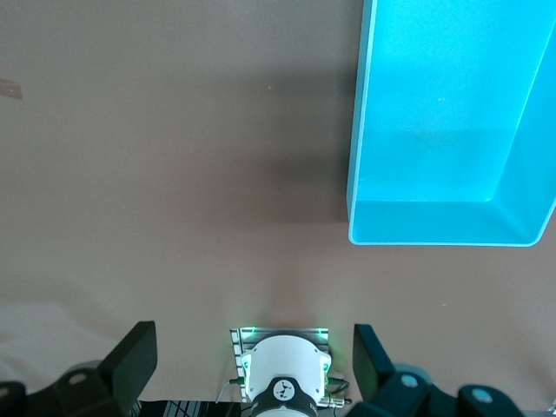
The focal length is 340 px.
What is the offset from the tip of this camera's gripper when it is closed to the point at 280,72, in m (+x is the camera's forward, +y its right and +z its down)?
(0.262, 0.011, -0.234)

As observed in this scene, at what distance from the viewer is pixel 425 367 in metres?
0.714

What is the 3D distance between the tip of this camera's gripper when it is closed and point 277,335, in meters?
0.534

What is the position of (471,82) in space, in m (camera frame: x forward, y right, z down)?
(0.422, 0.242, -0.161)

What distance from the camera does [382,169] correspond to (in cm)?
48.8

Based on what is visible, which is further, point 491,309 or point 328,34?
point 491,309

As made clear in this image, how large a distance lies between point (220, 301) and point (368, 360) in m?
0.550

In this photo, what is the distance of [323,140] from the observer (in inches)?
18.47

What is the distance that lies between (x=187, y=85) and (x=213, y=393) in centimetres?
69.6

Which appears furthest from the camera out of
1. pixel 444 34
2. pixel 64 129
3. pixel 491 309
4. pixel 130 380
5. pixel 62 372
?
pixel 62 372

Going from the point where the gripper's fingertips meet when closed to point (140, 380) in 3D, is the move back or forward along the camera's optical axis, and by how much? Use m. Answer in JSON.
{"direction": "back", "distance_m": 0.030}

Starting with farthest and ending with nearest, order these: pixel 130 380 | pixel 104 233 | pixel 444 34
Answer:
1. pixel 104 233
2. pixel 444 34
3. pixel 130 380

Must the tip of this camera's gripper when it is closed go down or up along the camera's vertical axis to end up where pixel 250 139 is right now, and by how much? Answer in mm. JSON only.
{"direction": "up", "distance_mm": 159}

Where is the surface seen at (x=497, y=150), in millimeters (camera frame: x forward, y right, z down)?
(465, 303, -83)

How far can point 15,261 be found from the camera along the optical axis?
606 millimetres

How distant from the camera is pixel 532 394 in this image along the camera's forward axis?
745 millimetres

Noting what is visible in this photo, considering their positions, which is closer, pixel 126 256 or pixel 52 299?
pixel 126 256

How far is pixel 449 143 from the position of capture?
464 millimetres

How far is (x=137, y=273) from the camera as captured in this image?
0.609 m

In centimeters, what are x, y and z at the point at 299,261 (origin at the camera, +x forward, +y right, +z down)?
(57.9, 3.3, 8.8)

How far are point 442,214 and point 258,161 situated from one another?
0.903 ft

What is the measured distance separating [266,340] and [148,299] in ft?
0.797

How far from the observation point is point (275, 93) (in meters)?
0.439

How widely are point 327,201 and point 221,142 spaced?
182 mm

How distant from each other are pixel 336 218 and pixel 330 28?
0.268 meters

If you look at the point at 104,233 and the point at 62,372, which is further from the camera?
the point at 62,372

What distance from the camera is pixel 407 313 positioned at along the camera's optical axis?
2.074 ft
